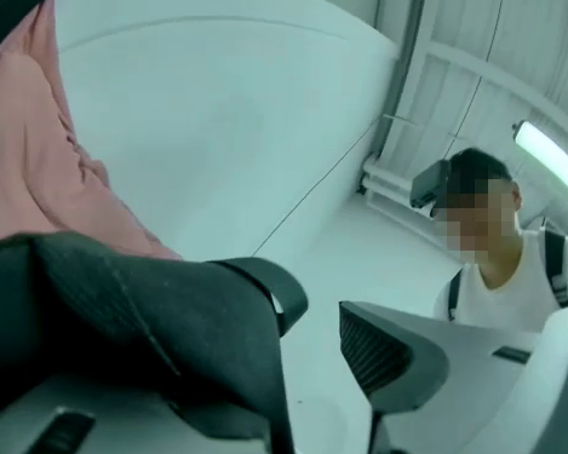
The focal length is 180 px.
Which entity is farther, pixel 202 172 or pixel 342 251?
pixel 342 251

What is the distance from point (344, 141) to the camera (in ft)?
3.149

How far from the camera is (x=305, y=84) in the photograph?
0.466 metres

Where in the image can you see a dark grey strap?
(556, 268)

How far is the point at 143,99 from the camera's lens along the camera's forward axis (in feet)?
0.702

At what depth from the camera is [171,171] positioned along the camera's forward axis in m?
0.328

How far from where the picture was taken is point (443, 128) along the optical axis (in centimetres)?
117.2

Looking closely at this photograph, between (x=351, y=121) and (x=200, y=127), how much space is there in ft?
2.956

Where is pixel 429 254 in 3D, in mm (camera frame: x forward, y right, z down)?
(1583, 1516, 324)

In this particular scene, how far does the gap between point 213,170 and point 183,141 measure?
4.12 inches

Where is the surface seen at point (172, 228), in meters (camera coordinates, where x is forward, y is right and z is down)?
(0.398, -0.261, 0.006)

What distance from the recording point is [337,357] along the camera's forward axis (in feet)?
3.773

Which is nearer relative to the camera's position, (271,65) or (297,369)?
(271,65)

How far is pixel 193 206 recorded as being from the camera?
415 mm

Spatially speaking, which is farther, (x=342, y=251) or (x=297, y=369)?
(x=342, y=251)

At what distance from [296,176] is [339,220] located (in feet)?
3.893

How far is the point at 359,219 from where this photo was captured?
1.807m

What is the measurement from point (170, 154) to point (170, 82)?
0.130 m
